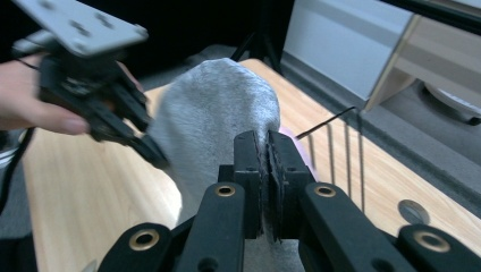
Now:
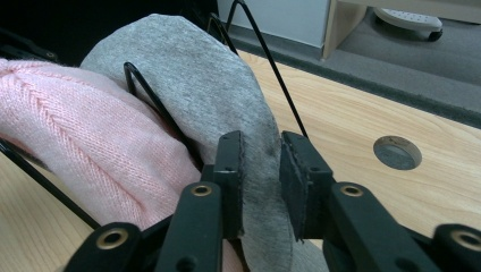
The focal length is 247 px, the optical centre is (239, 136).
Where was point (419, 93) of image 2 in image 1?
[444, 169]
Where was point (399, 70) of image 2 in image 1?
[432, 143]
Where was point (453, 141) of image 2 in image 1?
[455, 218]
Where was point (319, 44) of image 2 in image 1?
[365, 97]
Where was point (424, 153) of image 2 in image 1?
[432, 219]
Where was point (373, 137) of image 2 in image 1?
[399, 197]
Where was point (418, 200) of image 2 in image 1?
hidden
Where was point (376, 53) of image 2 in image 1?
[414, 120]
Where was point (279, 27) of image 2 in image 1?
[333, 71]
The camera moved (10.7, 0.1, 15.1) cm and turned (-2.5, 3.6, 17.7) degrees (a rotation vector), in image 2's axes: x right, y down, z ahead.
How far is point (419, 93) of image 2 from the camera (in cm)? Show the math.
Match in image 1: (444, 169)
Lens distortion: small
Corrected for the turn = (444, 169) rotated by (2.5, -3.6, -17.7) degrees = (418, 99)
Disparity in y = 99 − 93 = 6 px, too small to triangulate
Depth by eye ≈ 113.5 cm
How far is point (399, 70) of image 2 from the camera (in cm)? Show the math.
Match in image 1: (432, 143)
Lens distortion: small
Corrected for the turn = (432, 143) rotated by (2.5, -3.6, -17.7) degrees = (401, 78)
Disparity in y = 78 − 70 = 8 px, too small to triangulate
Depth by eye ≈ 125.2 cm
